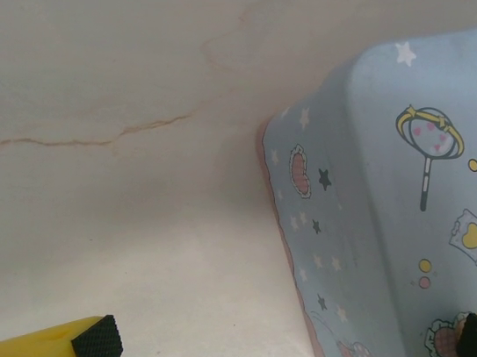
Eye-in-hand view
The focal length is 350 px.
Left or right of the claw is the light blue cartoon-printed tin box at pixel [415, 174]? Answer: Easy: right.
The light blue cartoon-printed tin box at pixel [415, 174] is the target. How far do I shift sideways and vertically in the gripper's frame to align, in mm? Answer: The gripper should go 31mm to the right and 42mm up.
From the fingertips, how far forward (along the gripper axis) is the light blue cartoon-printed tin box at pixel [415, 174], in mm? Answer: Still 10mm.
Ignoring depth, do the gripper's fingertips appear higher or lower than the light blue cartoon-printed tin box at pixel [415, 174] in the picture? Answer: In the picture, the gripper's fingertips appear lower than the light blue cartoon-printed tin box at pixel [415, 174].
